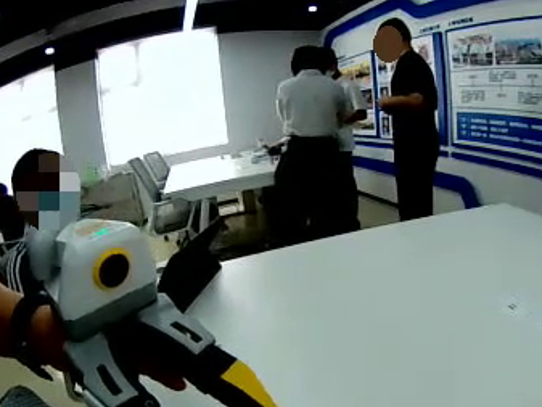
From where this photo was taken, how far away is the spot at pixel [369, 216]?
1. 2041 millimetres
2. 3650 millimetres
2
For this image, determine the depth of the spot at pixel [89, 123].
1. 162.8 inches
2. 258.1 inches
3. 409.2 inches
1
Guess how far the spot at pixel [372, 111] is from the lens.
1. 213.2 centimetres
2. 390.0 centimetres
2
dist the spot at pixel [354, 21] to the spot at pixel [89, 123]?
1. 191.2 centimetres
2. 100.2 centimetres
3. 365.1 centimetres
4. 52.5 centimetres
3
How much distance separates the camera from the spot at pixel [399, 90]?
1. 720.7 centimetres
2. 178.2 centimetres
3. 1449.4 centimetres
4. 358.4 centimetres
2
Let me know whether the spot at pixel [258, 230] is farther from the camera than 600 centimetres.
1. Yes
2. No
2
